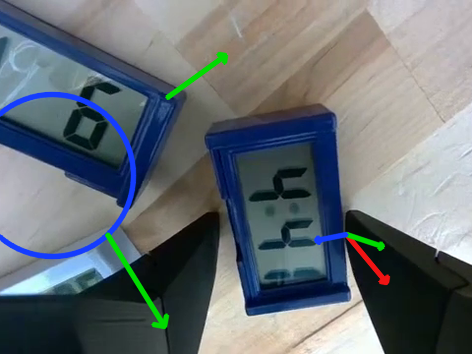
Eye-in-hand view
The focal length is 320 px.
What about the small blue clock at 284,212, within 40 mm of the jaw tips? Yes.
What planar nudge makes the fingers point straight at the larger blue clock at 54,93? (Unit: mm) The end effector points straight at the larger blue clock at 54,93 after shifting 64 mm to the left and 47 mm up.
